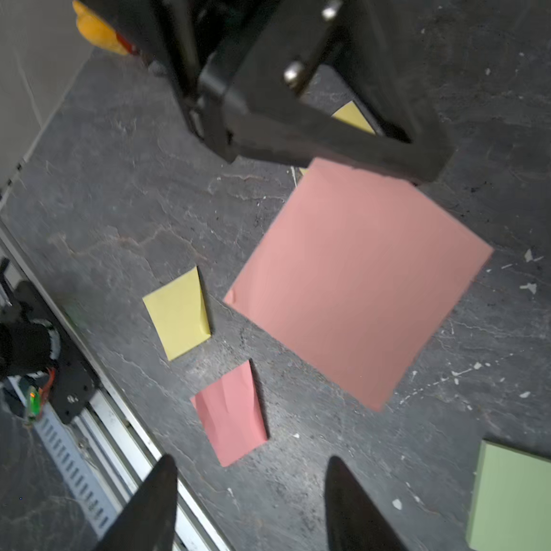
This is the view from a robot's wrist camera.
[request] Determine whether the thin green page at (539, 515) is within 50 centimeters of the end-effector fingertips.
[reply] yes
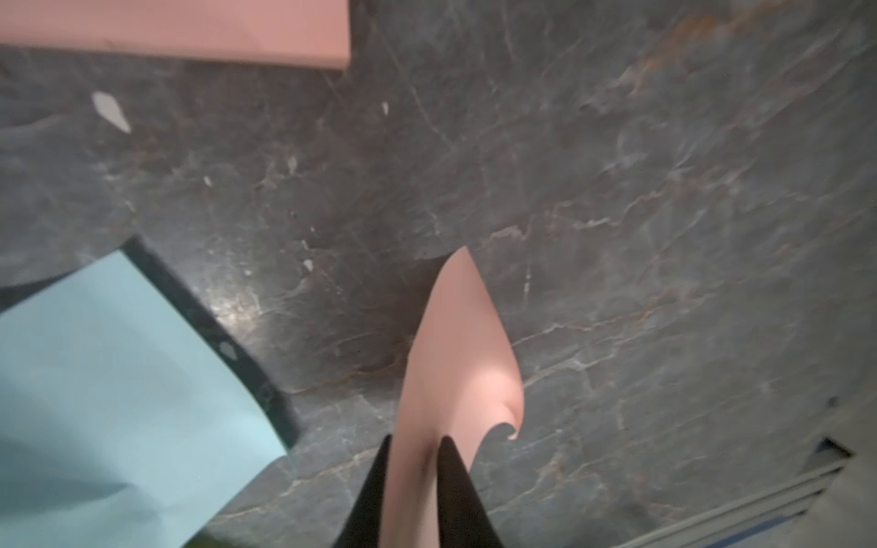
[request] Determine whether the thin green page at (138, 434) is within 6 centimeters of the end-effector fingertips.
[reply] no
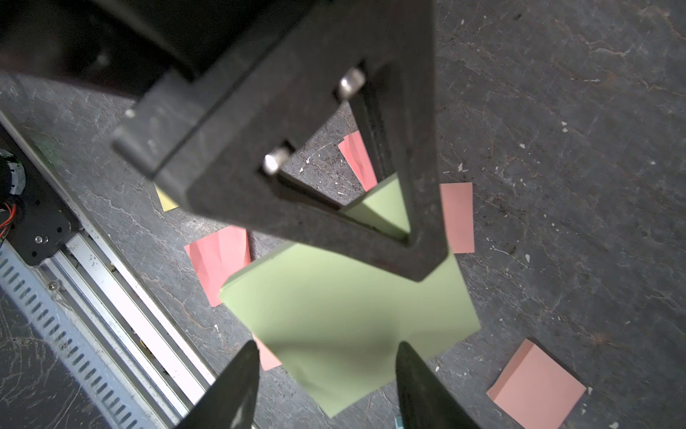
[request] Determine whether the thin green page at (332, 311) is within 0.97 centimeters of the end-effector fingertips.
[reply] no
